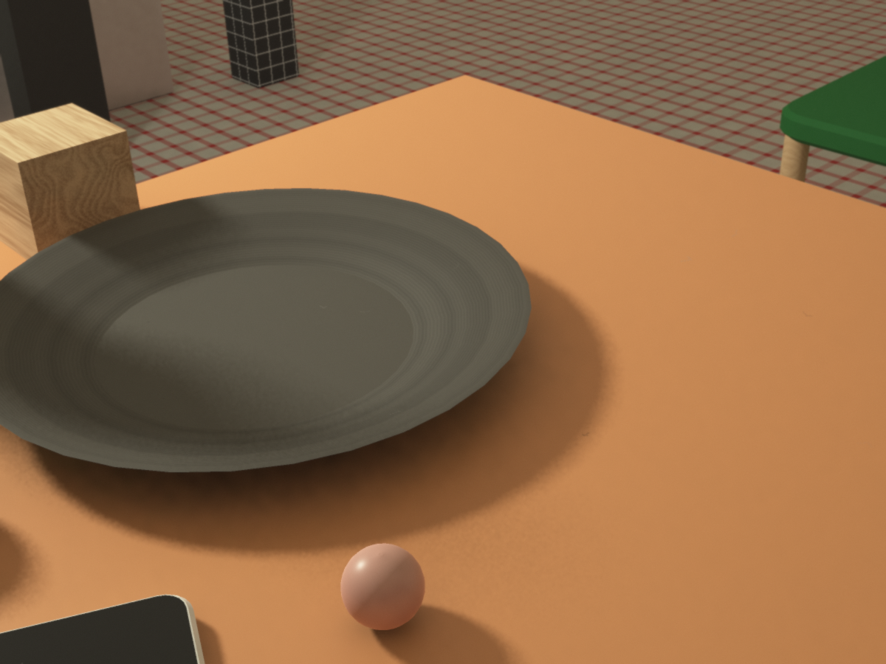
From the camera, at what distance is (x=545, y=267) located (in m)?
0.569

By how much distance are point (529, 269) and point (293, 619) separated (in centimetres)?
24.9

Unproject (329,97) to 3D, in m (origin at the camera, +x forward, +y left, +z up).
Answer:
(2.715, 0.262, 0.543)

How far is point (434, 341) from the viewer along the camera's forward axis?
49.8cm

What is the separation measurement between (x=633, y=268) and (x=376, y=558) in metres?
0.259

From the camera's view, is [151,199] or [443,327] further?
[151,199]

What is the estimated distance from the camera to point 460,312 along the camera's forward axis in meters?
0.511

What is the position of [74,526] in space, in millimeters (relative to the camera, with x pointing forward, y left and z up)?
(411, 129, -68)

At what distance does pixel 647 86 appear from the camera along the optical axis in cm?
272.5

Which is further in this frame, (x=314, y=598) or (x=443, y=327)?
(x=443, y=327)

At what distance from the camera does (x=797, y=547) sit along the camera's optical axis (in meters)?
0.393

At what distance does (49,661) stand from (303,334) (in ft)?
0.656

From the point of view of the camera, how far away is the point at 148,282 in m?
0.553

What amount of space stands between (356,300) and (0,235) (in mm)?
205

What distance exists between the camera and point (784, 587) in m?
0.376

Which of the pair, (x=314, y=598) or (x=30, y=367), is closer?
(x=314, y=598)

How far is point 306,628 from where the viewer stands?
366mm
